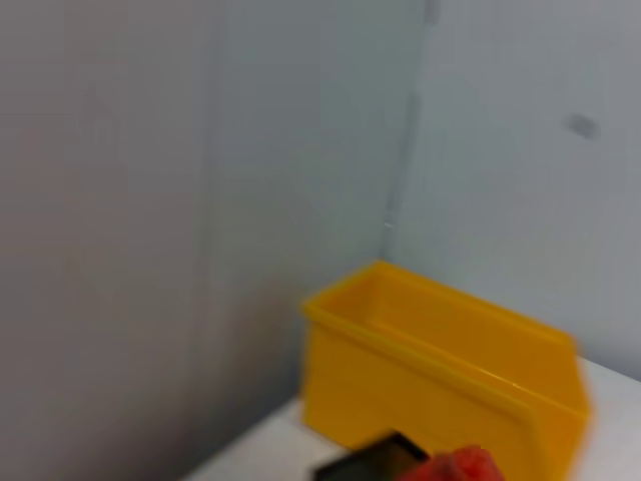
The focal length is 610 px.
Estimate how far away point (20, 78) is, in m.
0.303
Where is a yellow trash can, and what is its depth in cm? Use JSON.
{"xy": [441, 380], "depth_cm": 42.9}
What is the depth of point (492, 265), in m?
0.781
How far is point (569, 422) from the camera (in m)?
0.502
